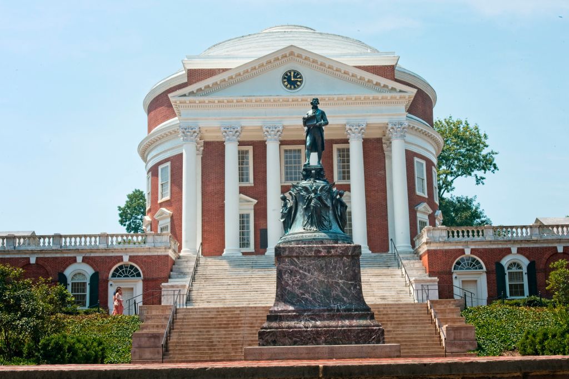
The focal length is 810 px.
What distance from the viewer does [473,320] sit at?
31.4 m

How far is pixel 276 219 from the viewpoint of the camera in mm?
42938

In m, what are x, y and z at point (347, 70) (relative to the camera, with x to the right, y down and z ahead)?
(3.42, -6.50, 44.31)

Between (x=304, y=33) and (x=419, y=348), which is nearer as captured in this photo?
(x=419, y=348)

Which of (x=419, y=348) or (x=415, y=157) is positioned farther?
(x=415, y=157)

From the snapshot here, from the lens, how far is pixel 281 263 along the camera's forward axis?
1948 cm

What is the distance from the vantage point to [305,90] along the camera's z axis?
1772 inches

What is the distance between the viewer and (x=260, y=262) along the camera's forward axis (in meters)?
41.1

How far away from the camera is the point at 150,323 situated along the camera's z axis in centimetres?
2917

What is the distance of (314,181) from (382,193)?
2682cm

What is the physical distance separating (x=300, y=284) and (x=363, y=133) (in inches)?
1037

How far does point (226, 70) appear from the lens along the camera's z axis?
48.2m

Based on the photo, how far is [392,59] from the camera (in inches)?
1885

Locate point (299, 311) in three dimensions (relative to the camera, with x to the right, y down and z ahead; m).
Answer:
(0.36, 2.85, 19.00)

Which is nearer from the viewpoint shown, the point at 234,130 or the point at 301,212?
the point at 301,212

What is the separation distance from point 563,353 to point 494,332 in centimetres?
600

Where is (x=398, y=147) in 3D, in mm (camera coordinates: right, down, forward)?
(6250, -2292, 44562)

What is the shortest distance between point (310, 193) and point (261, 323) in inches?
398

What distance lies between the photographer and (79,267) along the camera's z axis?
40562mm

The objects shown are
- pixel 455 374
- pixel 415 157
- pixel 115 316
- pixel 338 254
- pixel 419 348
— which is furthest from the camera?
pixel 415 157

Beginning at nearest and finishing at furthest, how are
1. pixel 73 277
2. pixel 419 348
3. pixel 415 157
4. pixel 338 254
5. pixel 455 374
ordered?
pixel 455 374 < pixel 338 254 < pixel 419 348 < pixel 73 277 < pixel 415 157

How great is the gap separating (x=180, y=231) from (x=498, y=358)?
39.3 m

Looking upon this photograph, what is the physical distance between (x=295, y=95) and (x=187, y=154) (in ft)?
22.2
